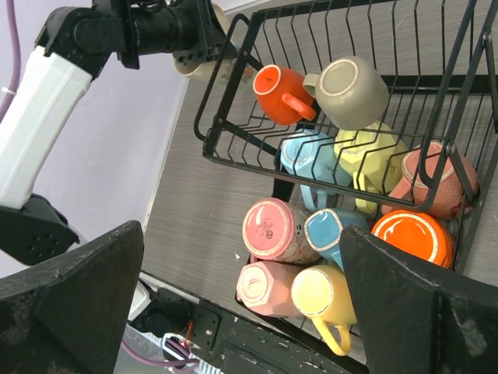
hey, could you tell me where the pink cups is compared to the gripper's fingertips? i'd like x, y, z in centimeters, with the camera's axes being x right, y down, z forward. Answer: (4.1, 3.4, 30.9)
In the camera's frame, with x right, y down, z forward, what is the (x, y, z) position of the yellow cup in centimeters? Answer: (9.0, 12.2, 40.5)
